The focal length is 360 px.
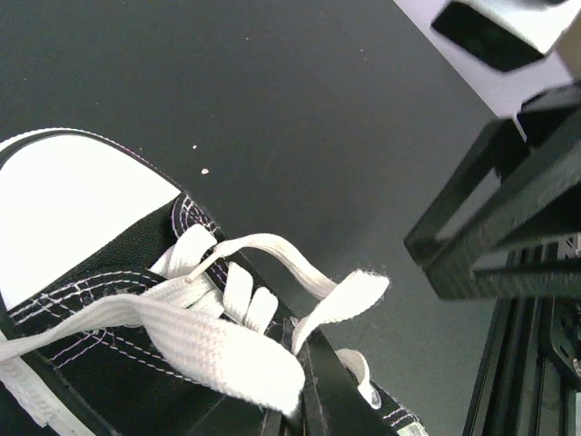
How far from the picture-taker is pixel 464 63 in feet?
1.859

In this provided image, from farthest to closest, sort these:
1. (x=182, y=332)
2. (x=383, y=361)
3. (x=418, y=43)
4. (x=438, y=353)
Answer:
(x=418, y=43)
(x=438, y=353)
(x=383, y=361)
(x=182, y=332)

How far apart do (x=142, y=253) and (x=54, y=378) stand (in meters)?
0.045

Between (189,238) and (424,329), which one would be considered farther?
(424,329)

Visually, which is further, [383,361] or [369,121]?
[369,121]

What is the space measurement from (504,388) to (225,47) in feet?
1.096

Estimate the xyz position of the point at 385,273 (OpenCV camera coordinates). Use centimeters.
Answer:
(6.6, 3.7, 25.0)

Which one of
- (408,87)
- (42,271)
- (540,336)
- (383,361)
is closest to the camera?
(42,271)

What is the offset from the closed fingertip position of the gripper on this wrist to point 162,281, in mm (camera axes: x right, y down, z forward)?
(-45, -12, 27)

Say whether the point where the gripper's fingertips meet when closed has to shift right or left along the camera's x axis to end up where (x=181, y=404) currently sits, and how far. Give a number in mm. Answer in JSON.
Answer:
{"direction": "left", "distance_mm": 38}

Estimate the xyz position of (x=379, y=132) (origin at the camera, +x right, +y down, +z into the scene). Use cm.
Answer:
(8.3, -8.4, 33.8)

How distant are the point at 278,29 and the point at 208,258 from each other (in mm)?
279

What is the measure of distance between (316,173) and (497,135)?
0.125 meters

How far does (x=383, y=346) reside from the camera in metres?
0.218

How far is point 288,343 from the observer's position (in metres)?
0.084

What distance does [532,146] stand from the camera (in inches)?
6.43

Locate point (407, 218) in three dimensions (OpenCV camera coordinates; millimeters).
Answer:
(96, -2, 296)

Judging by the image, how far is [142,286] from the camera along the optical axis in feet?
0.392

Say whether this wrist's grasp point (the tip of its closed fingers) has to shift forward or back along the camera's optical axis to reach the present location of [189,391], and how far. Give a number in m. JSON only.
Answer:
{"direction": "forward", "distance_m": 0.027}

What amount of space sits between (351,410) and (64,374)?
0.099 metres

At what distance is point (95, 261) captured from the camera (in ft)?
0.382

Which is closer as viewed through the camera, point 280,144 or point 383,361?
point 383,361

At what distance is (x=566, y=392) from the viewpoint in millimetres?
294

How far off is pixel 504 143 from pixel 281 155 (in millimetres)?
137

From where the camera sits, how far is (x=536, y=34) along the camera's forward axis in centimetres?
12.8

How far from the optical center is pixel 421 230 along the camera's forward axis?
173 millimetres

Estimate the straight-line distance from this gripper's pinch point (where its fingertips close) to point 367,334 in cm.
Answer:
13.3
